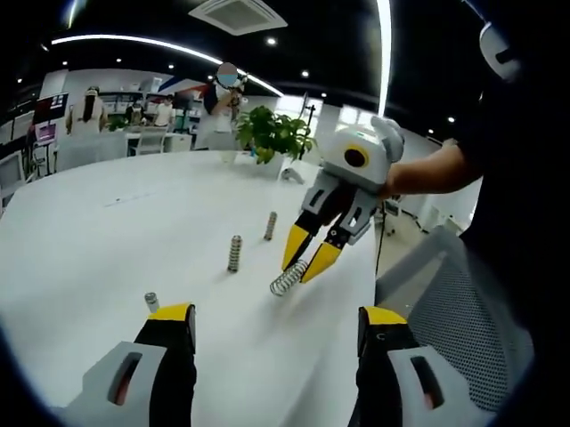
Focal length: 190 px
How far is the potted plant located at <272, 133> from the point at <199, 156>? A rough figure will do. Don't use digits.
fifty-four centimetres
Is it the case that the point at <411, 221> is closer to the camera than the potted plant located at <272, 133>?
no
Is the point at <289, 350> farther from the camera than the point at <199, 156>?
no
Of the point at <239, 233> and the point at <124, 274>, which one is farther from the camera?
the point at <239, 233>
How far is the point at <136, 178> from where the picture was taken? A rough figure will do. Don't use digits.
fifty centimetres
